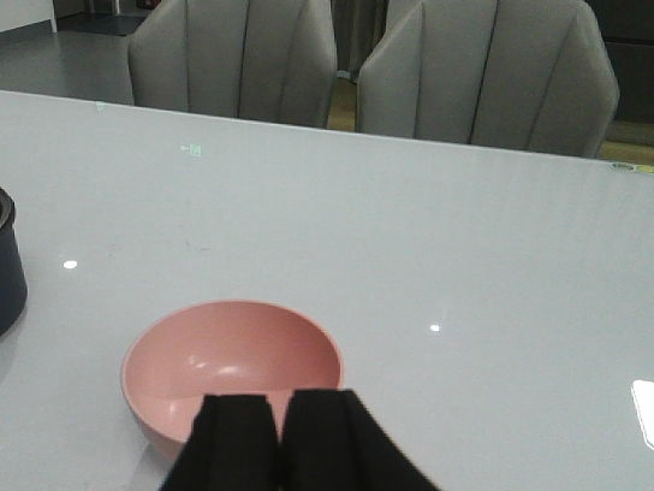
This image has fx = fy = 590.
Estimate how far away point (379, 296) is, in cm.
52.1
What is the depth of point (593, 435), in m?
0.39
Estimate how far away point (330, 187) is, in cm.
71.5
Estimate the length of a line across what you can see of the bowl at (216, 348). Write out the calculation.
True size ≈ 13.2 cm
Opposite edges: (125, 396), (334, 344)
Size in the image = √((334 − 125)² + (396 − 344)²) = 215 px
